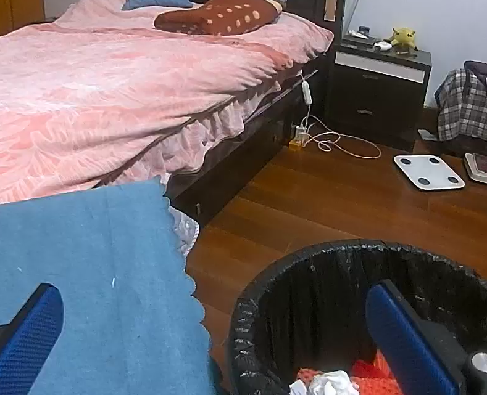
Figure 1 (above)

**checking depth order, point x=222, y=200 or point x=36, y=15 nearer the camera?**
point x=222, y=200

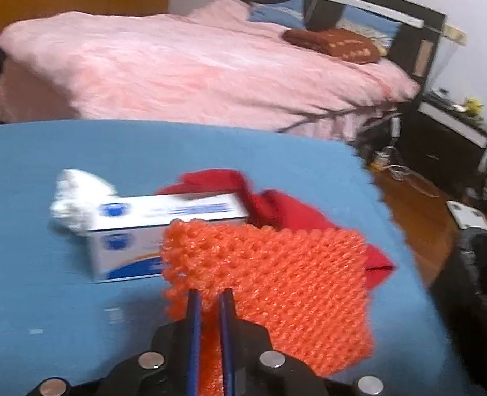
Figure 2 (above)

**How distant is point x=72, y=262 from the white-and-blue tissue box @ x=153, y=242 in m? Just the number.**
0.08

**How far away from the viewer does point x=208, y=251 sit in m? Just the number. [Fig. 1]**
1.16

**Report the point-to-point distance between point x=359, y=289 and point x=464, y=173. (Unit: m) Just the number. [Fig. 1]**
1.54

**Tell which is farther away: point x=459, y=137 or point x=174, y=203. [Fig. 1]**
point x=459, y=137

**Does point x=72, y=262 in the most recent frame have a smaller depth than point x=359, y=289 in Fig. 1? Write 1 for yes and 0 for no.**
1

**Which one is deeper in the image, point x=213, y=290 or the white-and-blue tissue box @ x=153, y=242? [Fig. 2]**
white-and-blue tissue box @ x=153, y=242

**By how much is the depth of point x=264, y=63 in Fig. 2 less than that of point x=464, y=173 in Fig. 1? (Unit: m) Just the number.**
0.80

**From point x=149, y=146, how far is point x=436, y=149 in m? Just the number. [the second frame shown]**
1.77

